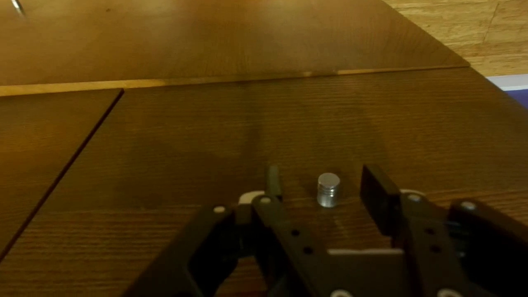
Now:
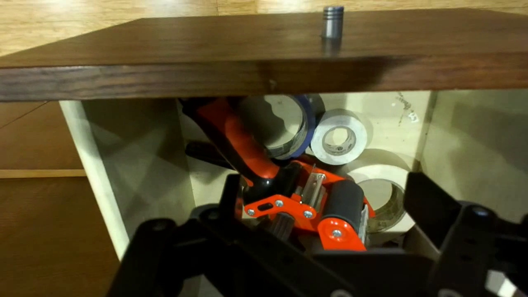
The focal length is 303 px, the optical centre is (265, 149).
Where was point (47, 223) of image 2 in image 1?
out of view
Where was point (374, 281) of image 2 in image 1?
on the gripper
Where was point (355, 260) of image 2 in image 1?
on the gripper
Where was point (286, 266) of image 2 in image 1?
on the gripper
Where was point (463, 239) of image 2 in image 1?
on the gripper
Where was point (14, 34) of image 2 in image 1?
out of view
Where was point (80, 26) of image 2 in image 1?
out of view
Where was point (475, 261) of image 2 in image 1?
on the gripper
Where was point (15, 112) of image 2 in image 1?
out of view
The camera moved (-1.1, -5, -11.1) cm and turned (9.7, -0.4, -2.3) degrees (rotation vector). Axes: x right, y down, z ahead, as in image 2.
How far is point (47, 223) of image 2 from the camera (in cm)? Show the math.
In image 1: out of view, so can't triangulate
Depth by eye ≈ 34.9 cm
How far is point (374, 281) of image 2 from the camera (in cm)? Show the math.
In image 1: it moves with the camera, so can't triangulate
Depth by eye ≈ 8.5 cm
